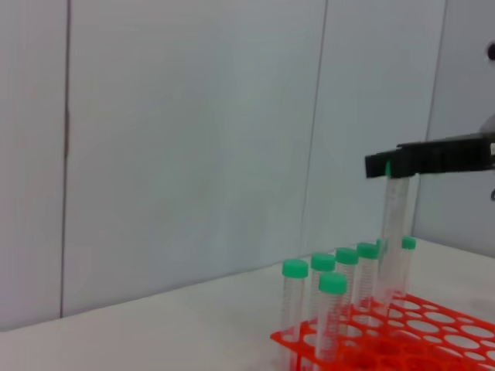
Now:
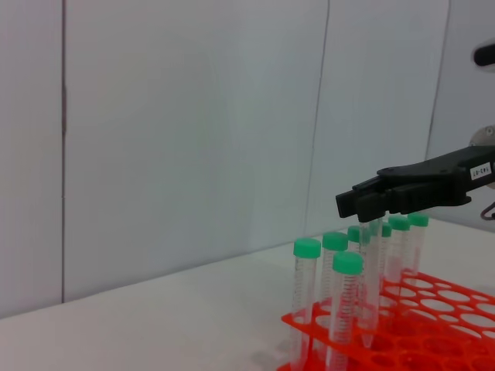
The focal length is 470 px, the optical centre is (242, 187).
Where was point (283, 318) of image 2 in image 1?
[272, 336]
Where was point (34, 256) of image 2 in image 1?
[34, 272]
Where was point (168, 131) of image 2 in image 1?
[168, 152]
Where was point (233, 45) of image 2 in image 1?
[231, 72]
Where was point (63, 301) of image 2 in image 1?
[61, 316]
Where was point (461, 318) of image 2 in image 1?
[444, 339]
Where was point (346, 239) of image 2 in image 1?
[334, 260]
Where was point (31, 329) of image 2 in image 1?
[29, 342]
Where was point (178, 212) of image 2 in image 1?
[175, 230]
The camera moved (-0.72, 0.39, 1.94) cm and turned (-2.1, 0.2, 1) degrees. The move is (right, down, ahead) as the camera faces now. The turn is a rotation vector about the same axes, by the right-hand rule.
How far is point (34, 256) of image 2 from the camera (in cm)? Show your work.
Same point in image 1: (34, 272)
Lens distortion: small
Without the rotation = (34, 272) rotated by (2.1, -0.2, -1) degrees = (35, 258)
Disparity in y = 258 - 256 = 2 px, too small to triangulate
Estimated depth ≈ 46.9 cm
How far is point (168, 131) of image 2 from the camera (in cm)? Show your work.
Same point in image 1: (168, 152)
Lens distortion: small
Without the rotation = (168, 152) rotated by (2.1, -0.2, -1) degrees = (165, 136)
Disparity in y = 136 - 131 = 5 px, too small to triangulate
Estimated depth ≈ 54.4 cm
